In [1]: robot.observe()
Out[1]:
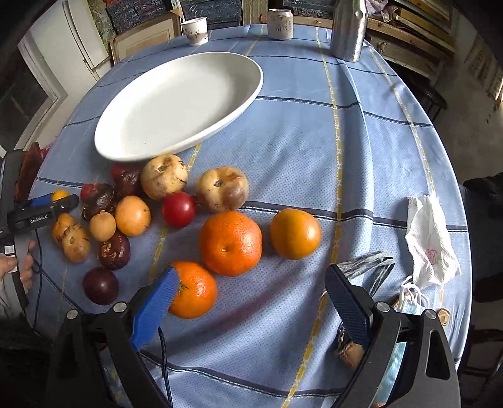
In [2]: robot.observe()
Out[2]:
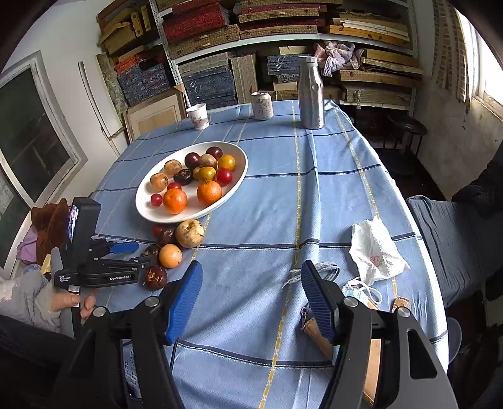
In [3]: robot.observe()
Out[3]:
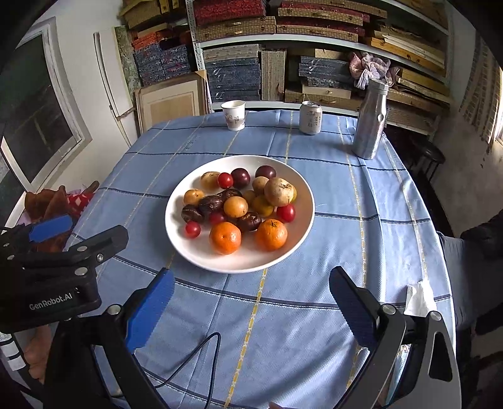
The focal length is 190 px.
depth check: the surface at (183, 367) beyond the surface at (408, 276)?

No.

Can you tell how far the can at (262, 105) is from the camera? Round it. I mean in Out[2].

54 centimeters.

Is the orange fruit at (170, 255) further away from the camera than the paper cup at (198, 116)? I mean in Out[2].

No.

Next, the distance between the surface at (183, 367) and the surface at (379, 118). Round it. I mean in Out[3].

60 centimeters.

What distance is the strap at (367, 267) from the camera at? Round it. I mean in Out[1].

13 centimeters.

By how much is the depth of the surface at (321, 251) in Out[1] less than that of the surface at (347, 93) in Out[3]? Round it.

88 centimeters.

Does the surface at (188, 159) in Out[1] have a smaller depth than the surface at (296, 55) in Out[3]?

Yes.

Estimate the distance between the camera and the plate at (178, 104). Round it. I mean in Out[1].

23 centimeters.

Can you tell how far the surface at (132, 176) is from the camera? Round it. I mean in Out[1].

16 centimeters.

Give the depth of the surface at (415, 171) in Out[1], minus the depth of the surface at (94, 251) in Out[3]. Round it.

9 centimeters.

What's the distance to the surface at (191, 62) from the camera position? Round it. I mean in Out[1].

26 centimeters.

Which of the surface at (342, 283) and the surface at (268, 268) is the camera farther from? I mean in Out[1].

The surface at (268, 268).

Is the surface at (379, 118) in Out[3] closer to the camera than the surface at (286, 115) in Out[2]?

Yes.

